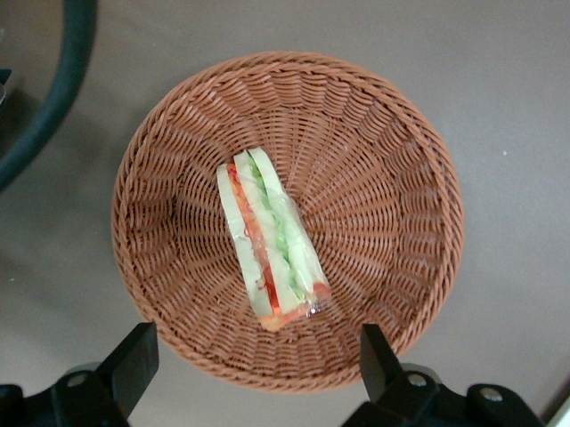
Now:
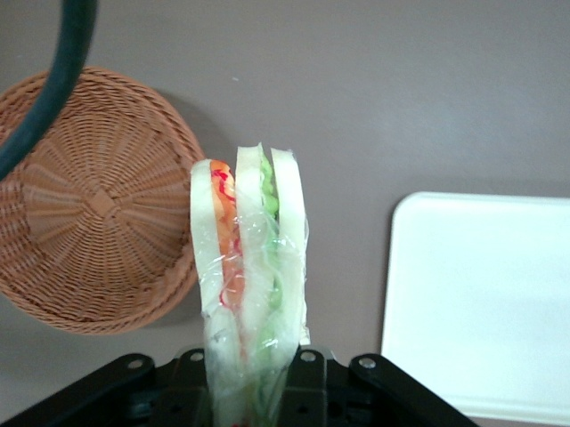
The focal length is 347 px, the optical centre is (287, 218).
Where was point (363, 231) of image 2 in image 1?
[548, 370]
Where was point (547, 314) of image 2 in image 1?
out of view
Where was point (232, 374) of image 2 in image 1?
moved
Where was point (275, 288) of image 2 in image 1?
moved
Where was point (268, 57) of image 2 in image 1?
[556, 145]
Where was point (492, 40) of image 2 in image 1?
out of view
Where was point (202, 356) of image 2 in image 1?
on the gripper
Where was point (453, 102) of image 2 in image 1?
out of view
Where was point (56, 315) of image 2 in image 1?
[184, 340]
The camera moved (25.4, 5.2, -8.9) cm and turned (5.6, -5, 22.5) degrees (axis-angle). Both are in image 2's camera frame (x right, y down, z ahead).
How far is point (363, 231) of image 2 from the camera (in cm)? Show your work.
Match in image 1: (548, 370)
Lens distortion: small
Without the rotation = (548, 370) rotated by (-5.6, 5, -22.5) degrees = (660, 292)
Disparity in x = 660 - 363 = 297 px
Pixels from centre = 660 - 287 = 373 px
Depth = (focal length * move right - pixels from centre * move ahead) / disparity = (347 * 25.4 - 373 * (-8.9)) / 297 = (8813.8 - (-3319.7)) / 297 = 12133.5 / 297 = 40.9 cm
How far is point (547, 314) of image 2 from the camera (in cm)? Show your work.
Match in image 1: out of view, so can't triangulate
Depth ~ 39.9 cm
